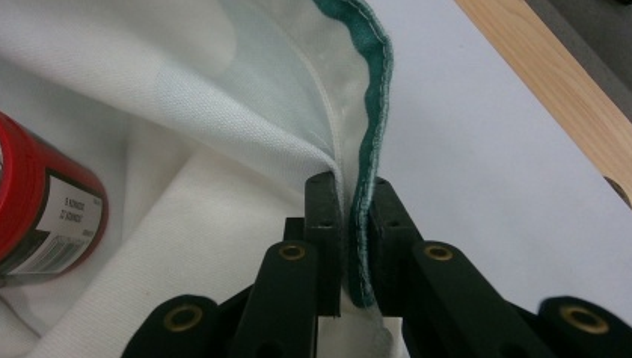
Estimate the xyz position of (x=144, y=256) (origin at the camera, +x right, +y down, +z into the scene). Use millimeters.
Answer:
(-85, 38, 161)

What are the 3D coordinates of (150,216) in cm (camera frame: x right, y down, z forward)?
(-8.4, 1.9, 16.6)

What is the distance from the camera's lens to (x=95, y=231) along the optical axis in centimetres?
15.4

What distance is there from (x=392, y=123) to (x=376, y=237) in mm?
149

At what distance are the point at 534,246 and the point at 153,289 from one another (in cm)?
22.9

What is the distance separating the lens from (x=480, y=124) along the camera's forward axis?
0.229 meters

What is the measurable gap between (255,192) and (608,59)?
149.3cm

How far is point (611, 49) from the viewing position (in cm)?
115.8

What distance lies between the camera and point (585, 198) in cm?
23.2

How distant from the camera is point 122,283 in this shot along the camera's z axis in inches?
5.93

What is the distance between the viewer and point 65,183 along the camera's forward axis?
12.5 centimetres

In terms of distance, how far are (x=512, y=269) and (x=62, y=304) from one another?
247mm

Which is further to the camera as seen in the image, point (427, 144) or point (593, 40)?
point (593, 40)

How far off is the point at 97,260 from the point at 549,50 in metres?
0.373

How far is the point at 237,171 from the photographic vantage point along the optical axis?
180 millimetres

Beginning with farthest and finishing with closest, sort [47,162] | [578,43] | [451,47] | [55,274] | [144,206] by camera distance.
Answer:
1. [578,43]
2. [451,47]
3. [144,206]
4. [55,274]
5. [47,162]

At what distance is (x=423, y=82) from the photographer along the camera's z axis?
0.750 ft

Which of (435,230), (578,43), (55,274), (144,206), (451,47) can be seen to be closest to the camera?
(55,274)

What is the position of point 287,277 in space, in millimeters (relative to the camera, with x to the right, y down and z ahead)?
(-6, 19, 63)

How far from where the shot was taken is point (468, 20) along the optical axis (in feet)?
0.829

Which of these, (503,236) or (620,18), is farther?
(620,18)

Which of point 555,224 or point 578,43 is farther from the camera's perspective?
point 578,43

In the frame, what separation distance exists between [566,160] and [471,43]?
111 millimetres
